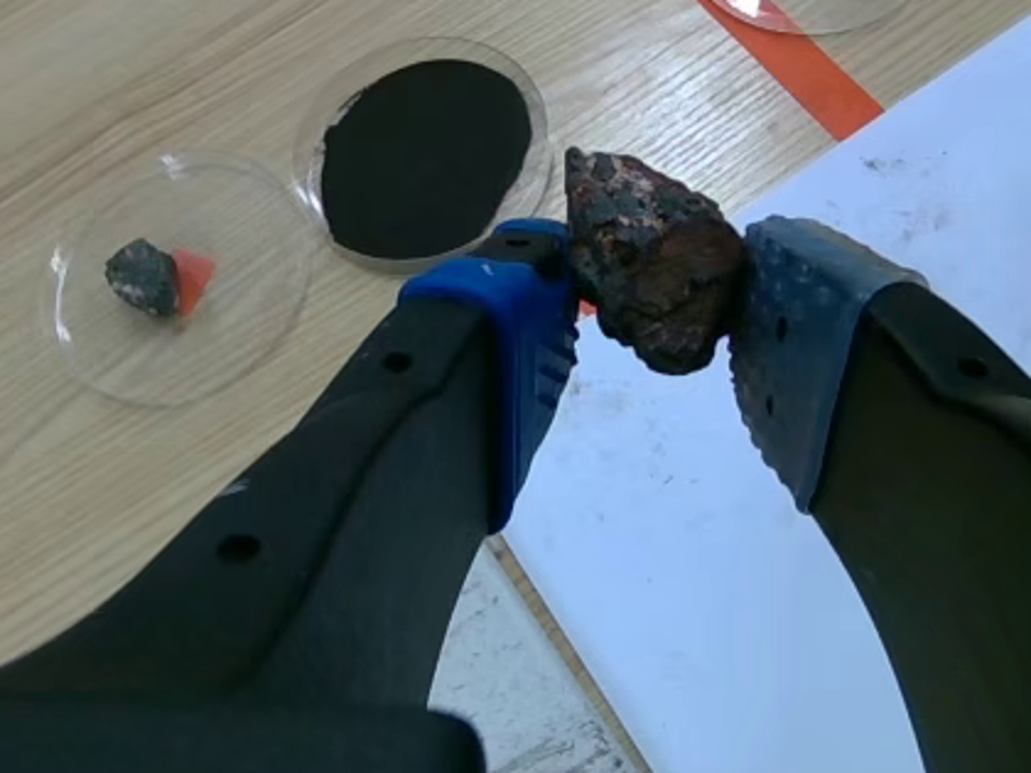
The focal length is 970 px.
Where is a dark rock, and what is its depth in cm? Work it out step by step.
Pixel: (141, 271)
Edge pixels: (110, 256), (178, 296)
Size in the image = sqrt((178 - 110)^2 + (296 - 256)^2) = 79 px
True size: about 2.5 cm
Depth = focal length * true size / size in the image = 970 * 2.5 / 79 = 30.7 cm
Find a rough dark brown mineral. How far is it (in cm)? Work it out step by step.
Pixel: (654, 251)
Edge pixels: (570, 223), (733, 313)
Size in the image = sqrt((733 - 570)^2 + (313 - 223)^2) = 186 px
True size: about 2.9 cm
Depth = focal length * true size / size in the image = 970 * 2.9 / 186 = 15.1 cm
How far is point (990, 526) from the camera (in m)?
0.09
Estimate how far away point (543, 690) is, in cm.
24.6
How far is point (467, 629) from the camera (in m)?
0.26
